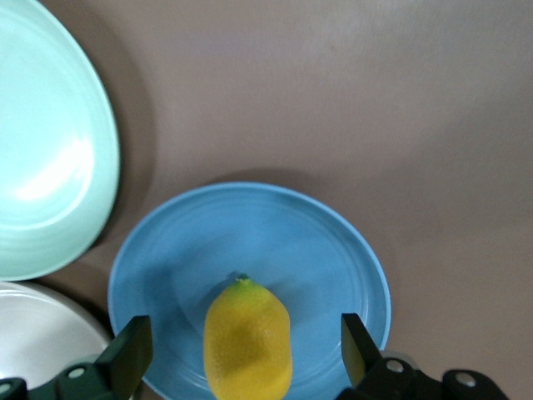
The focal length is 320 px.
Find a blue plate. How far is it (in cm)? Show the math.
Location: (221, 231)
Opposite edges: (109, 290), (388, 292)
Size in the image = √((388 − 109)² + (292 − 290)²) = 279 px
Actual size ≈ 19.2 cm
Depth = focal length × actual size / size in the image = 320 × 19.2 / 279 = 22.0 cm
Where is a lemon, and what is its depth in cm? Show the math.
Location: (246, 333)
Opposite edges: (204, 337), (289, 337)
Size in the image = 289 − 204 = 85 px
Actual size ≈ 5.4 cm
Depth = focal length × actual size / size in the image = 320 × 5.4 / 85 = 20.3 cm
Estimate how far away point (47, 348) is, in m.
0.268
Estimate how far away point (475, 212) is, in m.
0.219
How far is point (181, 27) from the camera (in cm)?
19.9
